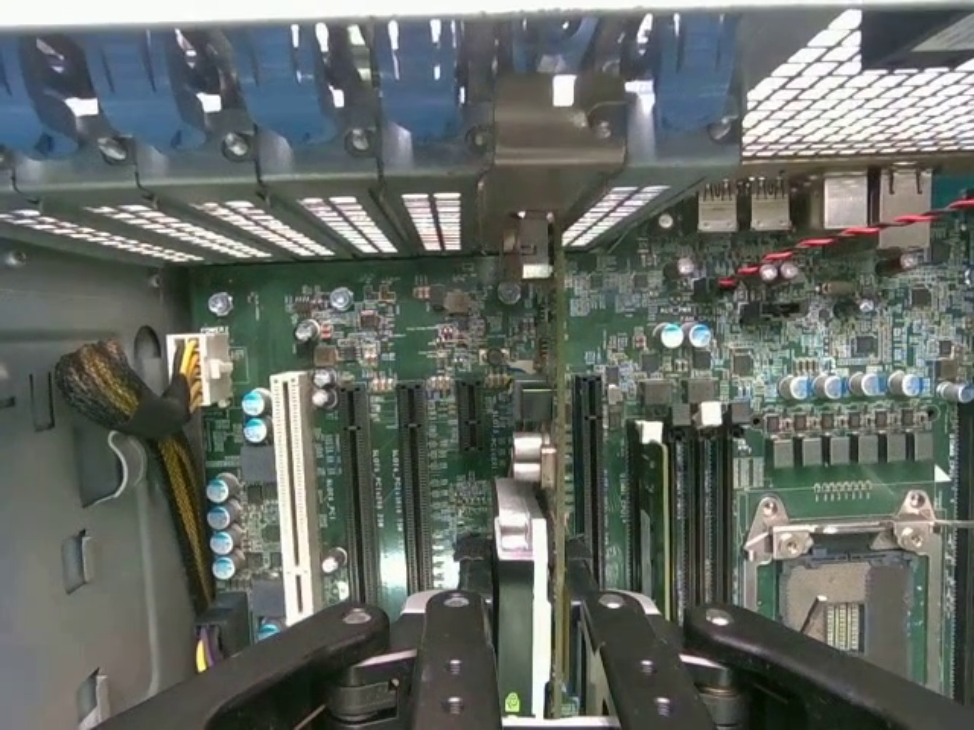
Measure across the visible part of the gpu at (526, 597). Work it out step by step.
Physical size ~ 1.1 cm
Endpoints: (496, 598), (547, 597)
Apparent size = sqrt((547 - 496)**2 + (598 - 597)**2) = 51 px
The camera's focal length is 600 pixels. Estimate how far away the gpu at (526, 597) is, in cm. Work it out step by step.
Depth = focal length * physical size / apparent size = 600 * 1.1 / 51 = 12.9 cm
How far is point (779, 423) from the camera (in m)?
0.216
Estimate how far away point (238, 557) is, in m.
0.210
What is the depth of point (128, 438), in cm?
16.5
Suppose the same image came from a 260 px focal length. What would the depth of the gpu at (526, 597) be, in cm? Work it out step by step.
Depth = focal length * physical size / apparent size = 260 * 1.1 / 51 = 5.6 cm
